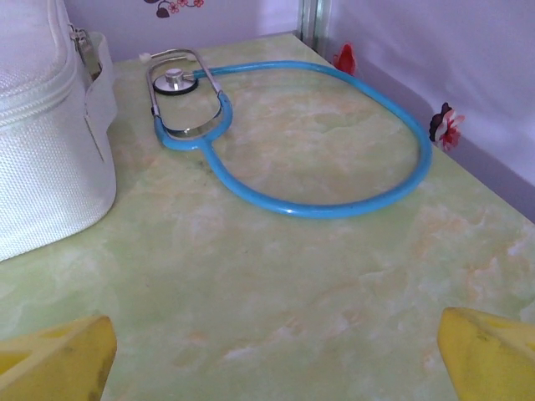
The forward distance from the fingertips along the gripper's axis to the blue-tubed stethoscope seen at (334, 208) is 4.8 in.
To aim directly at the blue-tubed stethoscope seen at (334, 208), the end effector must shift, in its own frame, down.
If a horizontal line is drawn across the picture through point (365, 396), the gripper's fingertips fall above it.
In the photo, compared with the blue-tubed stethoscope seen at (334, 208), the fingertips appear lower.
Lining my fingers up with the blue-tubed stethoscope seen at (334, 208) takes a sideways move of 1.6 in right.
